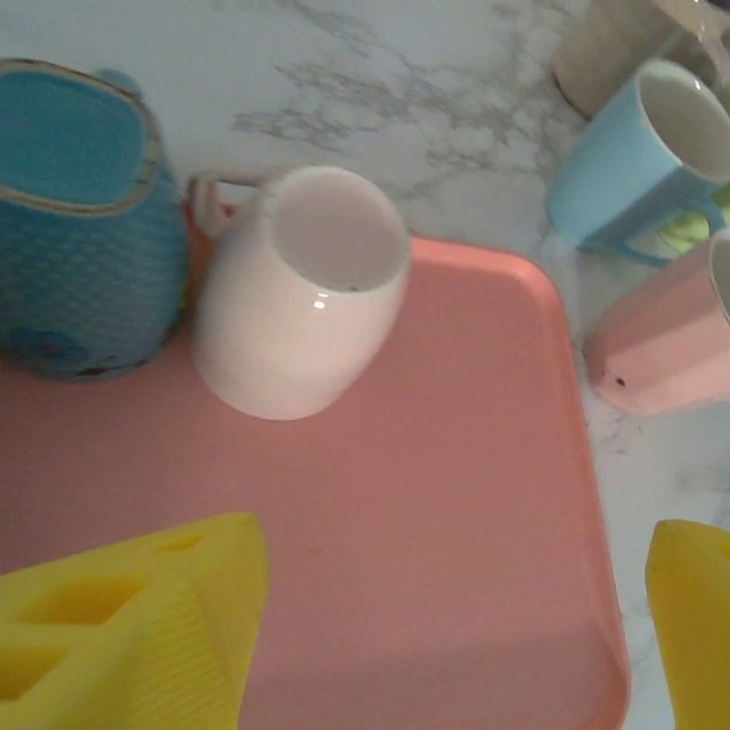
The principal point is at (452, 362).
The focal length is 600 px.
[request] Using the camera's axis convention (x right, y down, z forward), give the vector in centimeters that goes from the gripper's fingertips to the blue mug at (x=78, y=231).
[reply] (-10.8, -6.7, 7.3)
